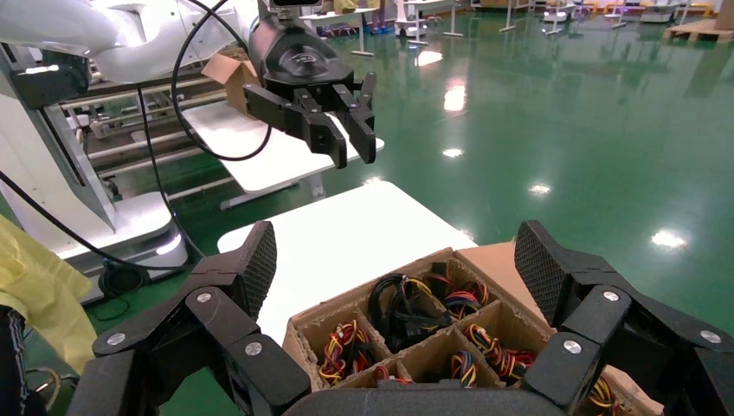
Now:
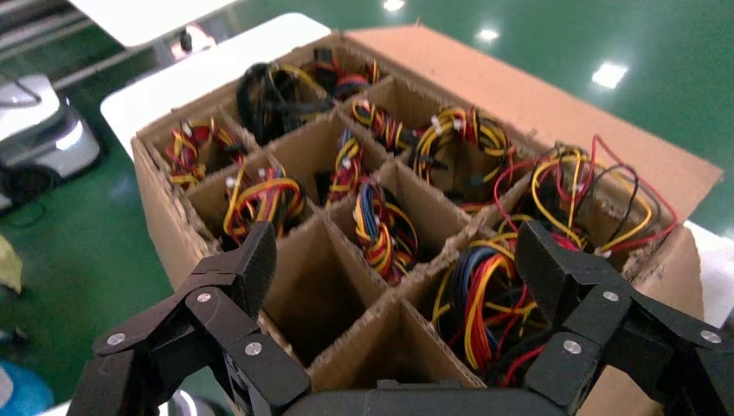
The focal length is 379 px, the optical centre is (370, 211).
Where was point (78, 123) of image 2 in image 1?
[178, 234]
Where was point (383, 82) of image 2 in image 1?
[491, 304]
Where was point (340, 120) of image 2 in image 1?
[456, 335]
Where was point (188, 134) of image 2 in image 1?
[340, 336]
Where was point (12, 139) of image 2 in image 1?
[126, 242]
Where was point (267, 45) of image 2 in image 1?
[362, 208]
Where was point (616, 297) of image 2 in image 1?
on the gripper
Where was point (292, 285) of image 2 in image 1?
out of view
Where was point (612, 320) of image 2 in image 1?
on the gripper
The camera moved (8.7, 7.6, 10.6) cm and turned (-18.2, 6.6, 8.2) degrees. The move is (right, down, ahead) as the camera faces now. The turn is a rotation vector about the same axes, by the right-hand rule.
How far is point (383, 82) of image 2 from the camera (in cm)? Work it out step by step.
In image 1: (491, 304)
Lens distortion: small
Without the rotation = (491, 304) rotated by (18.2, -6.6, -8.2) degrees = (445, 167)
Parallax in y = 167 - 82 = 85 px
Pixels from centre = 167 - 211 = -44 px
Depth = (focal length * move down - pixels from centre * move ahead) / parallax = (379 * 7.6 - (-44) * 10.6) / 85 = (2880.4 - (-466.4)) / 85 = 3346.8 / 85 = 39.4 cm
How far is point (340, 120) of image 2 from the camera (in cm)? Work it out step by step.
In image 1: (456, 335)
Lens distortion: small
Without the rotation = (456, 335) rotated by (18.2, -6.6, -8.2) degrees = (415, 200)
Parallax in y = 200 - 120 = 80 px
Pixels from centre = 200 - 211 = -11 px
Depth = (focal length * move down - pixels from centre * move ahead) / parallax = (379 * 7.6 - (-11) * 10.6) / 80 = (2880.4 - (-116.6)) / 80 = 2997 / 80 = 37.5 cm
